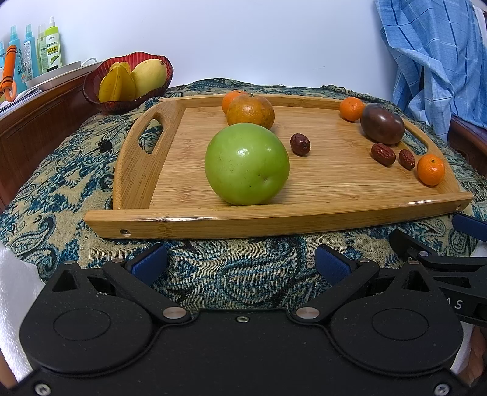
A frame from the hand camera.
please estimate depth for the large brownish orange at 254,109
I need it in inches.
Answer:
8.8 inches.
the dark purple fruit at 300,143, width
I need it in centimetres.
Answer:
2.0 centimetres.
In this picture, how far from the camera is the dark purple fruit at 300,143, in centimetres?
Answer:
21.5 centimetres.
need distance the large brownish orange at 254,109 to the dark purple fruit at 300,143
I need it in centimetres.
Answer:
5.9 centimetres.
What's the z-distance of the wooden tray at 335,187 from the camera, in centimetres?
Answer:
18.8 centimetres.
